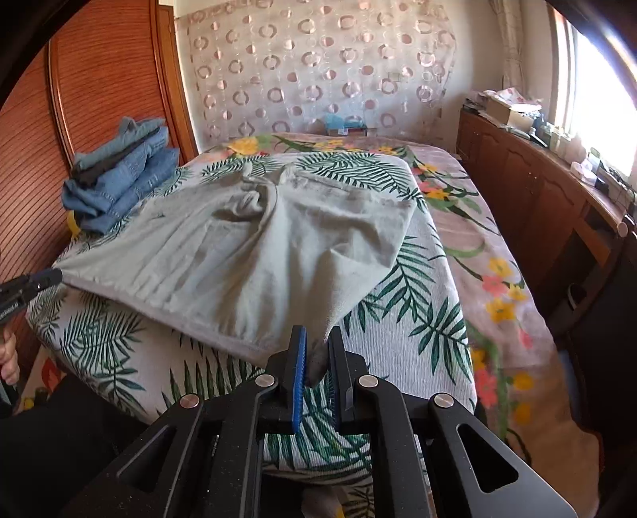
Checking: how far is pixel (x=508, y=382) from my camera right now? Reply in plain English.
The camera is separated from pixel (x=508, y=382) by 340 mm.
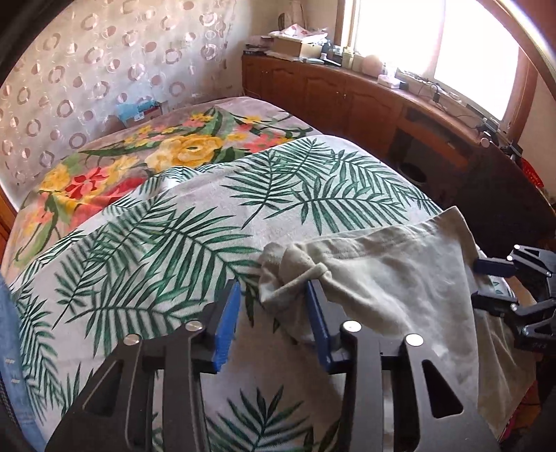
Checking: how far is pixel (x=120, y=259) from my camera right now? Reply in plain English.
The camera is separated from pixel (x=120, y=259) by 149 mm.
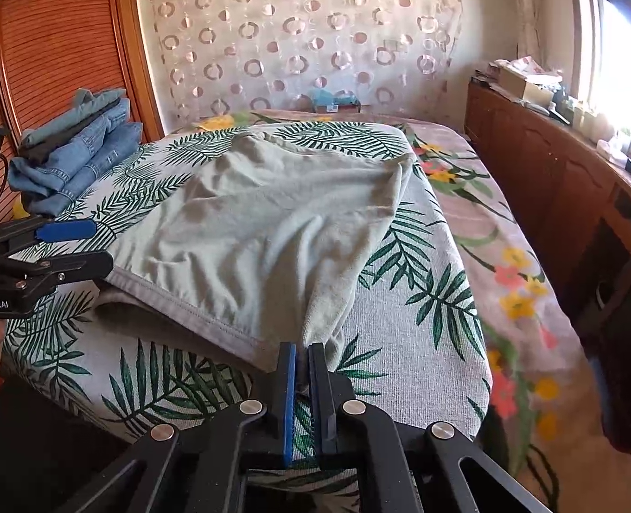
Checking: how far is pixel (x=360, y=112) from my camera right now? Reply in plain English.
The camera is separated from pixel (x=360, y=112) by 1850 mm.
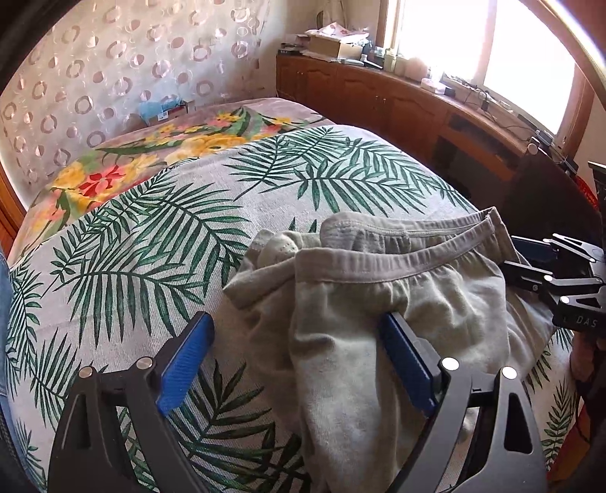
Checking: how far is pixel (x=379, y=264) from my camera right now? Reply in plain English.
The camera is separated from pixel (x=379, y=264) by 103 mm.
